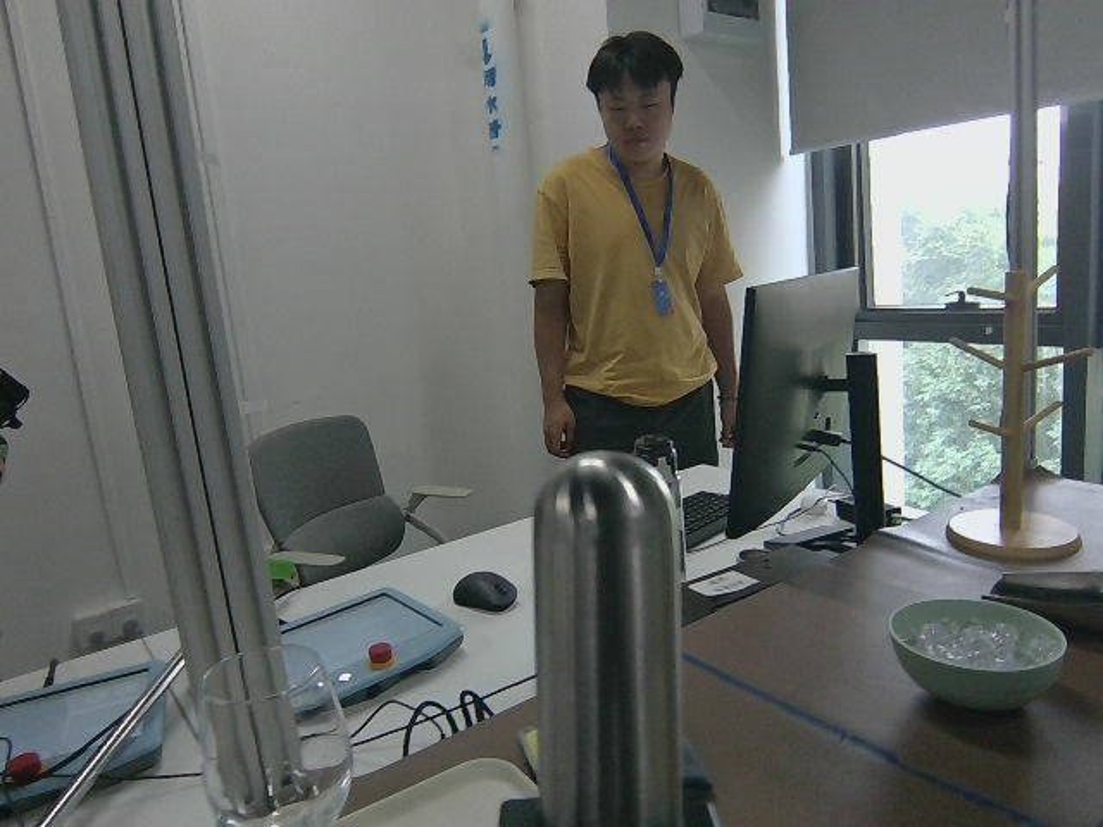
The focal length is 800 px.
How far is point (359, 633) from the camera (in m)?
1.078
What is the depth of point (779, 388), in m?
1.035
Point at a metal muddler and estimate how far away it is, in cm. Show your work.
Location: (607, 560)
Edge pixels: (536, 641), (677, 638)
Apparent span = √((677 − 536)² + (641 − 638)²) = 141 px
Physical span ≈ 1.9 cm
Distance from the camera = focal length × physical span ÷ apparent span = 800 × 1.9 ÷ 141 = 10.8 cm
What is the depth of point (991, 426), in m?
0.976
